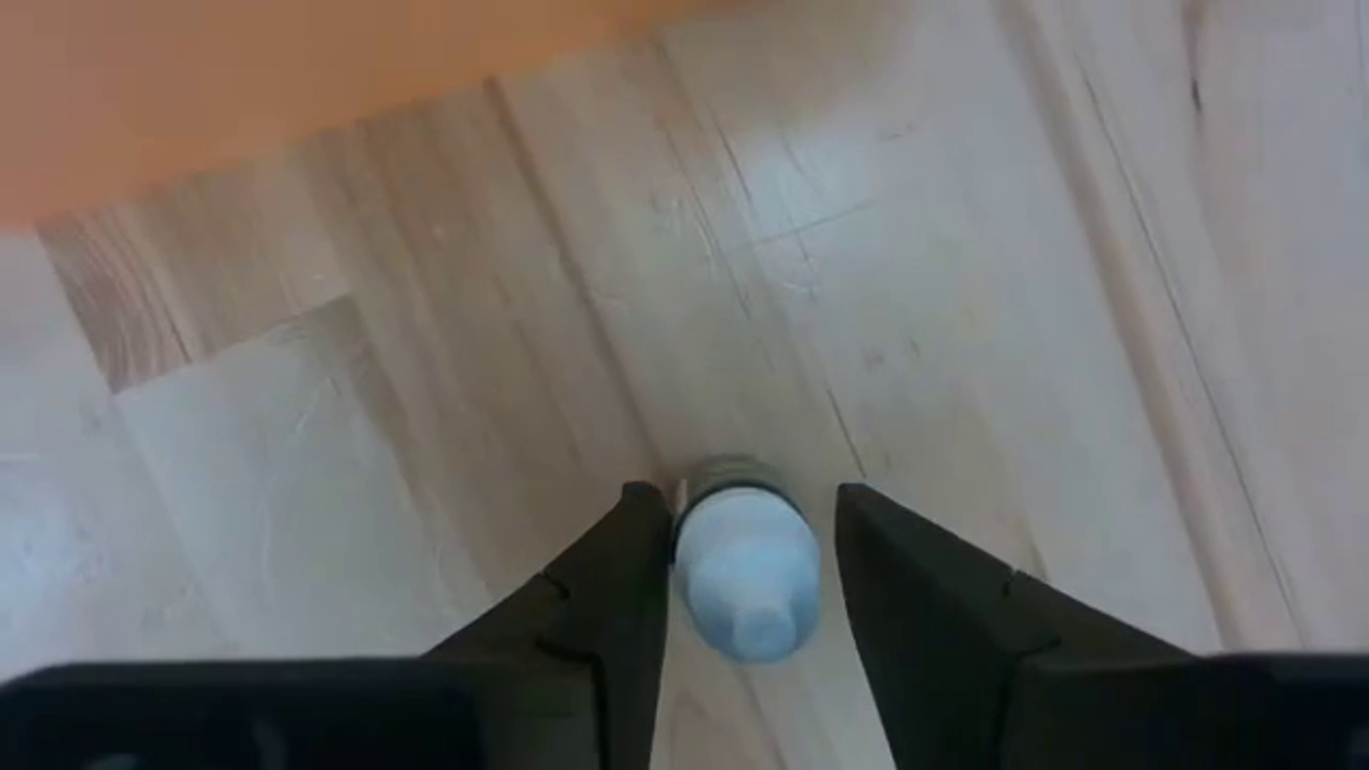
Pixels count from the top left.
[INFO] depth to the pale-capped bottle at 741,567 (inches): 3.3
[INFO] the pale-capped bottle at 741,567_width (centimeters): 1.9
